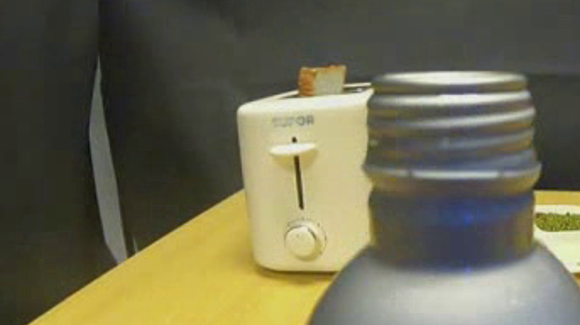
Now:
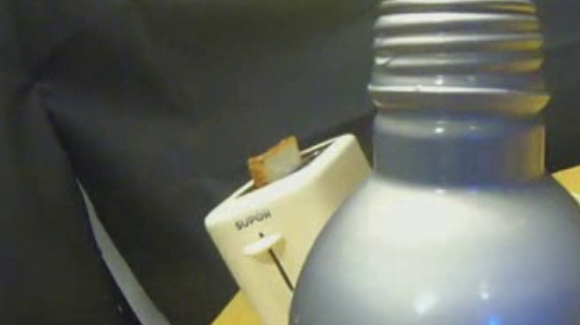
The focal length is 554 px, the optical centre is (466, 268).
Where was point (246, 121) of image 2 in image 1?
[294, 42]
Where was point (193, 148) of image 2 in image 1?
[228, 52]
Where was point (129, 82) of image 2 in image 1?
out of view
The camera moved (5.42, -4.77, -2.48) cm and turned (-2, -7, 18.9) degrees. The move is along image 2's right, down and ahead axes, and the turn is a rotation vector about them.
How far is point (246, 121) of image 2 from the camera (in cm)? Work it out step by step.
Match in image 1: (294, 42)
Lens distortion: too large to triangulate
Estimated depth ~ 73.8 cm
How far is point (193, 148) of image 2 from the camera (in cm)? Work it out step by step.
Match in image 1: (228, 52)
Lens distortion: too large to triangulate
Estimated depth ~ 75.0 cm
